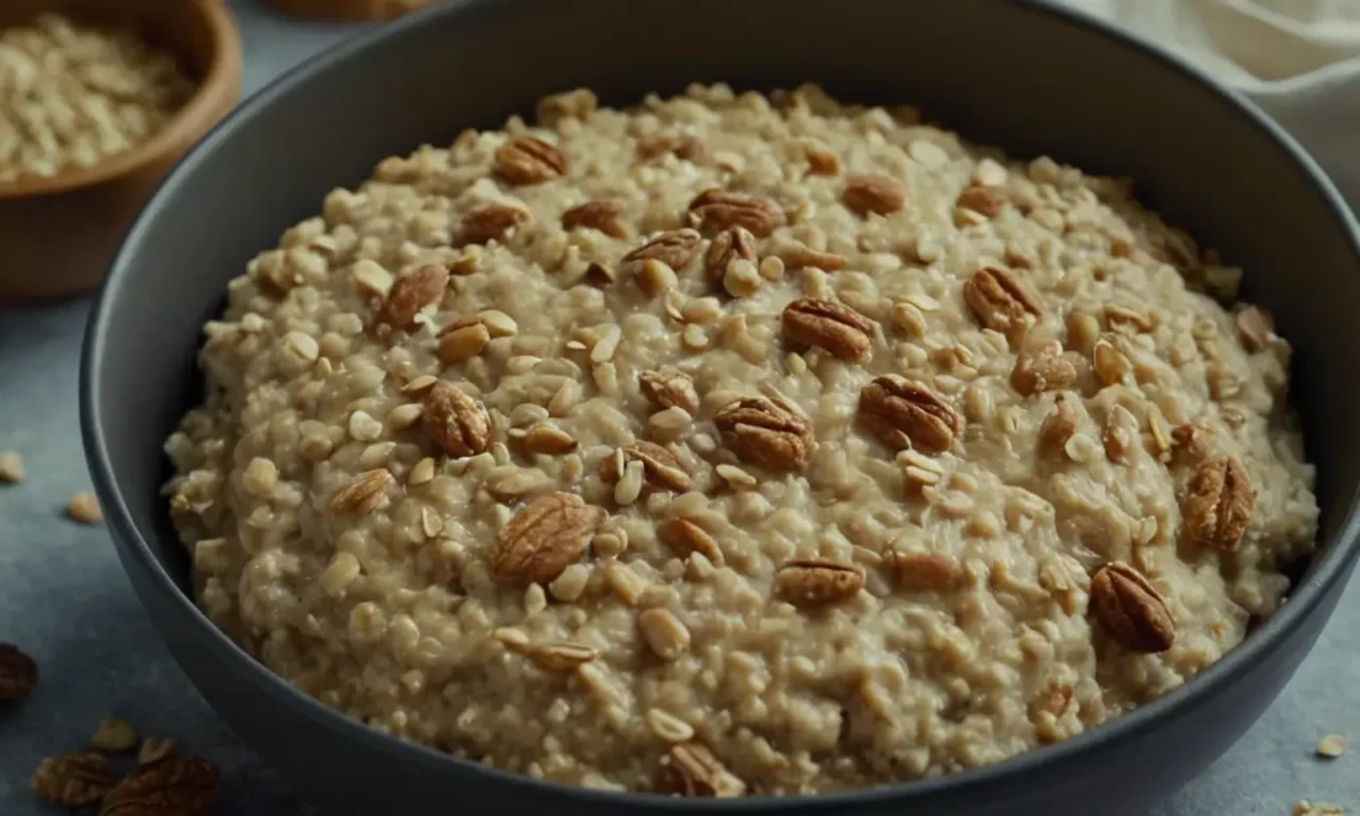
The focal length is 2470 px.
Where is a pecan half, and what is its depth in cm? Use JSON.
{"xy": [545, 538], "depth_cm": 54.8}
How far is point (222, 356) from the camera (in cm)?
62.8
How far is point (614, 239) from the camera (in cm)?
62.3
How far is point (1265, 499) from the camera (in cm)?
58.7
